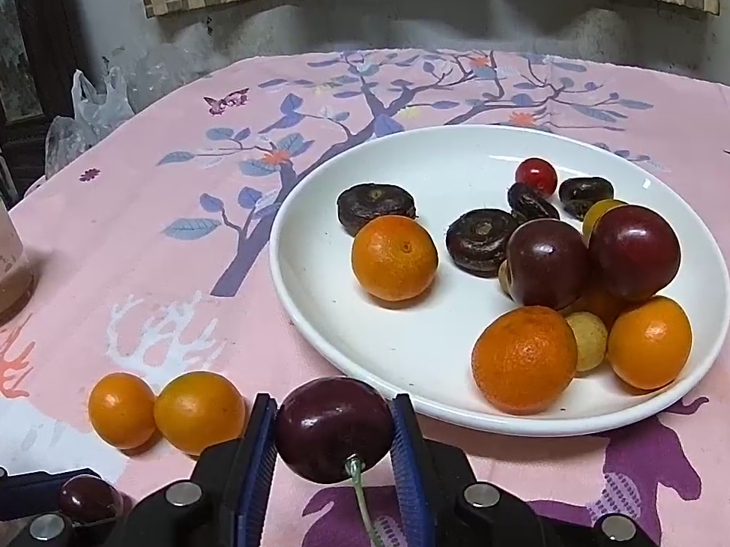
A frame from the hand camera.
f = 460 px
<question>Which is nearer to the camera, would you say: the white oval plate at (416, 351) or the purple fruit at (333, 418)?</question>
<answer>The purple fruit.</answer>
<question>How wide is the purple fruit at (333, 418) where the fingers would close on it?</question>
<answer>Approx. 3.0 centimeters.</answer>
